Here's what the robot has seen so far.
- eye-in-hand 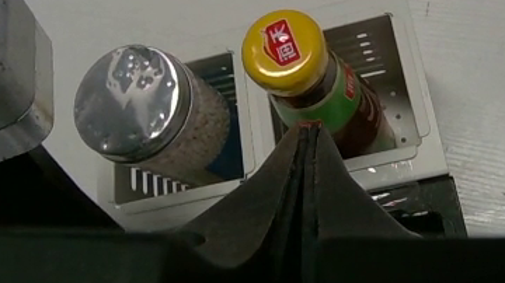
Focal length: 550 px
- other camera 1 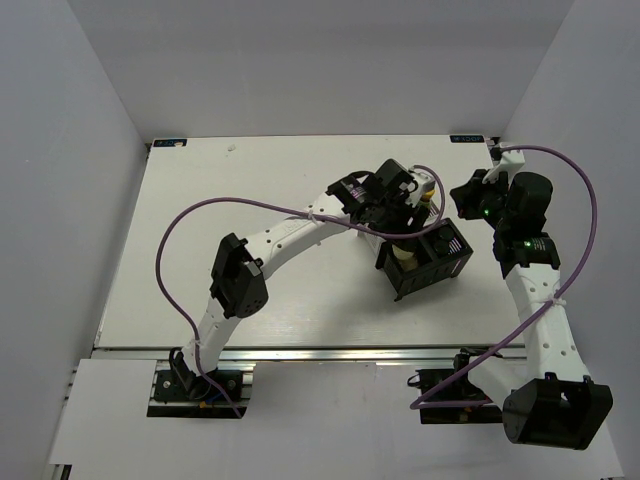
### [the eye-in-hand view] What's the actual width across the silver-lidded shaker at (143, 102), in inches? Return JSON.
{"estimate_in": 2.2}

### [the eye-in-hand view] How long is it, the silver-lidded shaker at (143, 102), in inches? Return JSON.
{"estimate_in": 3.1}

